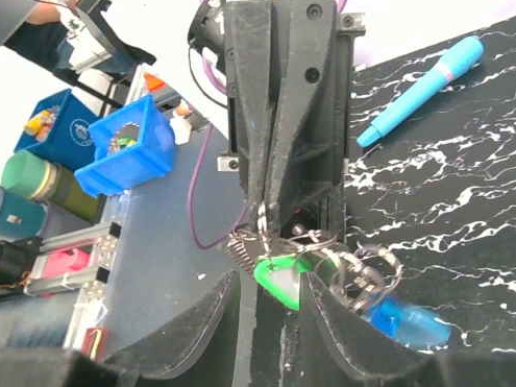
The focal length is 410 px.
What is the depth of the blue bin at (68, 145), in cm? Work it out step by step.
Physical size: about 39.5 cm
Opposite edges: (51, 161), (73, 96)
Size in pixels = sqrt((73 - 51)^2 + (161 - 96)^2) = 69 px
Depth = focal length * physical size / size in pixels = 410 * 39.5 / 69 = 234.7 cm
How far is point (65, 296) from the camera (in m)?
0.943
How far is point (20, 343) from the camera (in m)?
0.961
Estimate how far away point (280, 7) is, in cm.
21.0
